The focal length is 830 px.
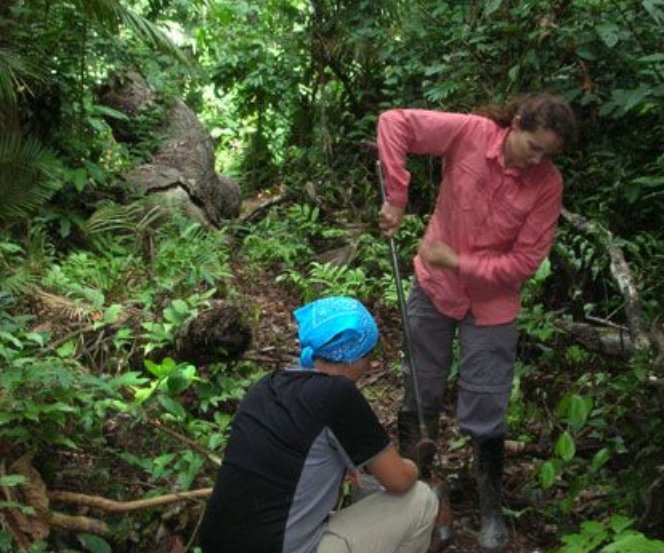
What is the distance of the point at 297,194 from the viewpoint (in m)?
8.66

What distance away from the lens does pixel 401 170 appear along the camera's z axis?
12.4ft

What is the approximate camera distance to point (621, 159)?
5307mm

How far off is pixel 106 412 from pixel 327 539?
4.28ft

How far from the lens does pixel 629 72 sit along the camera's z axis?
5.35 metres

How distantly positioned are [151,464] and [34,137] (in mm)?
3365

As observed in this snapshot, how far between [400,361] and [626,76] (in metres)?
2.35

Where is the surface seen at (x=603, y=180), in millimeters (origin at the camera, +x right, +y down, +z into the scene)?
(1770, -631, 5493)

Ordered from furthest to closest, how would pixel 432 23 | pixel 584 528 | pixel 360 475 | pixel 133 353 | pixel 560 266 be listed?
pixel 432 23 > pixel 560 266 > pixel 133 353 > pixel 360 475 > pixel 584 528

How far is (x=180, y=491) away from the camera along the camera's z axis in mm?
3463

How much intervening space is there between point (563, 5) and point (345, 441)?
393 cm

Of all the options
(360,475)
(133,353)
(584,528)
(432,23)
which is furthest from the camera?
(432,23)

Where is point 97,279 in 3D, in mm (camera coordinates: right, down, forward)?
(-1484, 21, 5164)

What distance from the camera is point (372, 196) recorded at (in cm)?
781

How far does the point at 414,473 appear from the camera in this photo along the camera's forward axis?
10.1 ft

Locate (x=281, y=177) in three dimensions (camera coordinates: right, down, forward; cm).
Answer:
(-58, -114, 946)

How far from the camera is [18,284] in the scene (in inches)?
175

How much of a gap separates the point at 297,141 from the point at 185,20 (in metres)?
1.79

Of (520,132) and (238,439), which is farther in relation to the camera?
(520,132)

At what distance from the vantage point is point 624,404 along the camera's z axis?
11.9ft

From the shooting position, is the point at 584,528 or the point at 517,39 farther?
the point at 517,39

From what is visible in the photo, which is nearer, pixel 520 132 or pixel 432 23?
pixel 520 132

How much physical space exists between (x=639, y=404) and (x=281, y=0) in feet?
20.1
